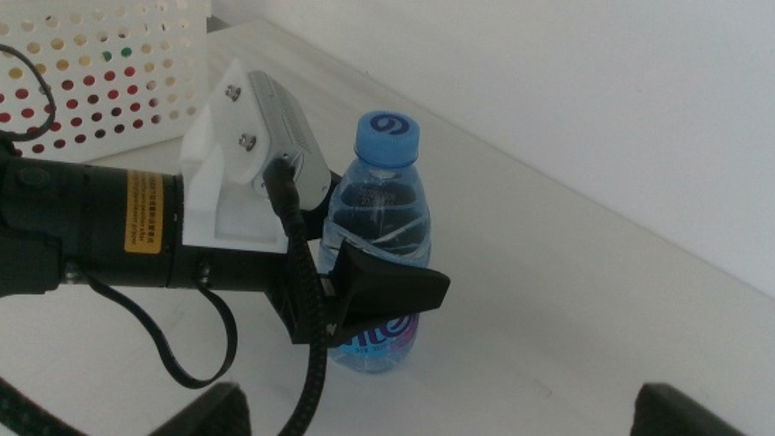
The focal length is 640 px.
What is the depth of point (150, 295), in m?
0.431
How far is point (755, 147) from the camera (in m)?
0.466
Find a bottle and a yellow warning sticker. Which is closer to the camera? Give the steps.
Bottle: at (376, 220), depth ≈ 32.1 cm
Yellow warning sticker: at (144, 183), depth ≈ 28.9 cm
Compare the depths: 28.9 < 32.1
Closer: yellow warning sticker
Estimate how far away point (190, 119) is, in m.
0.556
